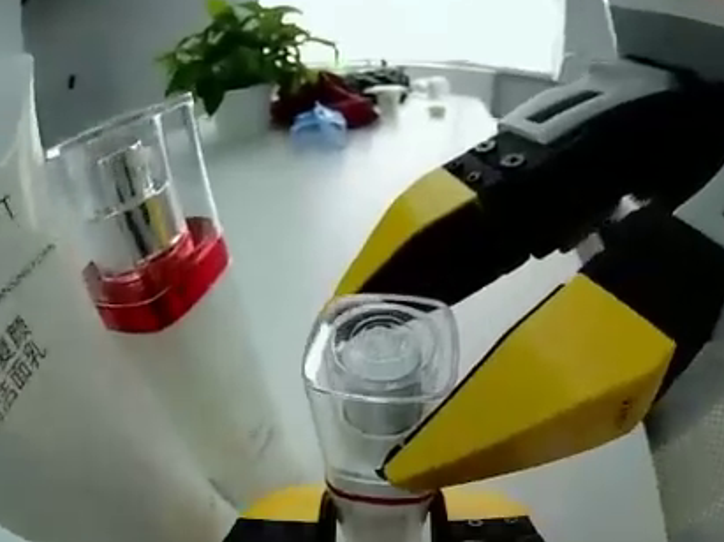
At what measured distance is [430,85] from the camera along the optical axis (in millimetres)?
1438

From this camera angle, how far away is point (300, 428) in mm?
185

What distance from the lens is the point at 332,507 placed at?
0.088m

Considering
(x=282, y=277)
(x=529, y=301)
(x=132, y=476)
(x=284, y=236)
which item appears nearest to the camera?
(x=132, y=476)

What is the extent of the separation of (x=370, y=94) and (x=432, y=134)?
1.089 feet

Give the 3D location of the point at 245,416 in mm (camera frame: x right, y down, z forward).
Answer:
(-38, 45, 109)

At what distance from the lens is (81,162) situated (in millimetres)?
61

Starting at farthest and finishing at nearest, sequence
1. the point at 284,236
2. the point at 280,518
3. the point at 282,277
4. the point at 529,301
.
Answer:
the point at 284,236 → the point at 282,277 → the point at 529,301 → the point at 280,518

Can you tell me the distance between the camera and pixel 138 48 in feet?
6.047

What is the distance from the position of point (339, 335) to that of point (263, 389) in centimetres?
6.9

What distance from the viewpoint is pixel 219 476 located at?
0.106m

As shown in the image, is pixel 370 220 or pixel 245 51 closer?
pixel 370 220

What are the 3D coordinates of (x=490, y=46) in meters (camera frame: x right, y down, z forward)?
(0.686, -1.275, 1.711)

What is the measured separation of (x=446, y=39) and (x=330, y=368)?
7.156ft

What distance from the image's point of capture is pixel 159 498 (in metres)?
0.066

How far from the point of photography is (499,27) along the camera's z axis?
1.628m

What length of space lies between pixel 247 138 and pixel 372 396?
0.867 meters

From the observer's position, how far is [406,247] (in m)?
0.081

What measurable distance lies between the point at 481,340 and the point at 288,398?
131 millimetres

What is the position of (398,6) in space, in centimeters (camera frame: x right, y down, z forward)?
(18.6, -147.6, 166.5)

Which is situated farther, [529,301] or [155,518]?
[529,301]

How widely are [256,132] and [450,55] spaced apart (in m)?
1.496

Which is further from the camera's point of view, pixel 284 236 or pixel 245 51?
pixel 245 51
